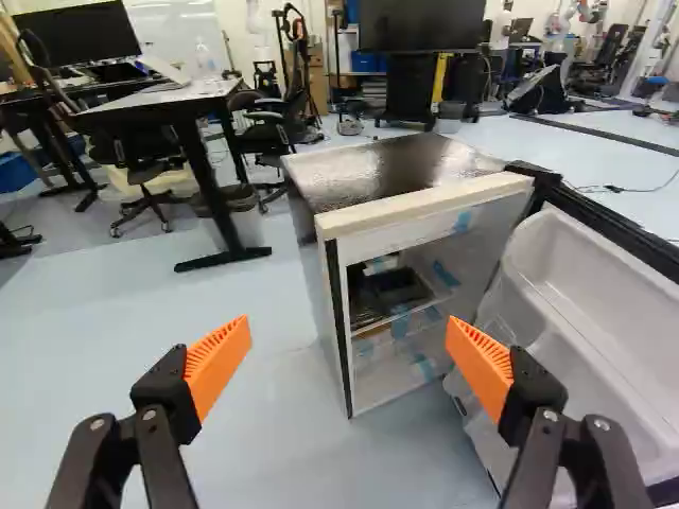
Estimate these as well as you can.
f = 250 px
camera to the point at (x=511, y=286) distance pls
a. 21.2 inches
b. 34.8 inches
a
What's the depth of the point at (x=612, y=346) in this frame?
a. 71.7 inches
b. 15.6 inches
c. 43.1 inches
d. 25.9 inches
b
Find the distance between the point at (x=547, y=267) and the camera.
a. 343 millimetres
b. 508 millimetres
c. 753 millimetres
b
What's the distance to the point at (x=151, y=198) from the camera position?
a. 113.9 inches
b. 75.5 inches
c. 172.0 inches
b
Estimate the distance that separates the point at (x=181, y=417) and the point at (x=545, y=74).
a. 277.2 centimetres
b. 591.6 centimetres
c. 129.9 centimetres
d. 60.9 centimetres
b
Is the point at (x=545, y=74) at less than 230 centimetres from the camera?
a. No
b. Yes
a
